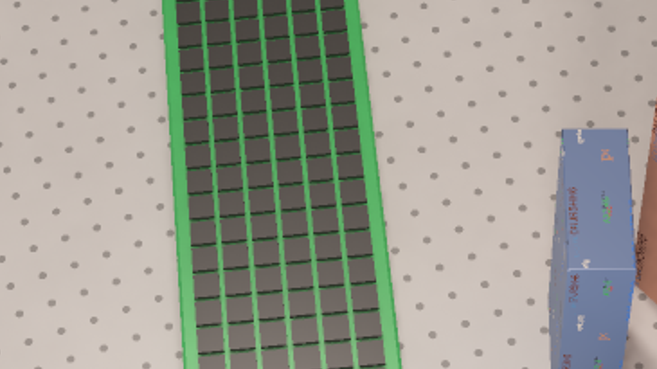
Query: Depth of the box at (591,276) from the viewer?
Result: About 114 cm
Query: Quick one: depth of the spot at (314,90)?
Result: About 141 cm
Query: distance from camera to the spot at (447,173)?
Result: About 139 cm
Query: From this vantage point, how far off is the spot at (204,285)?
Result: About 133 cm
Query: Estimate how far from the lens the spot at (551,350) is.
Result: About 130 cm
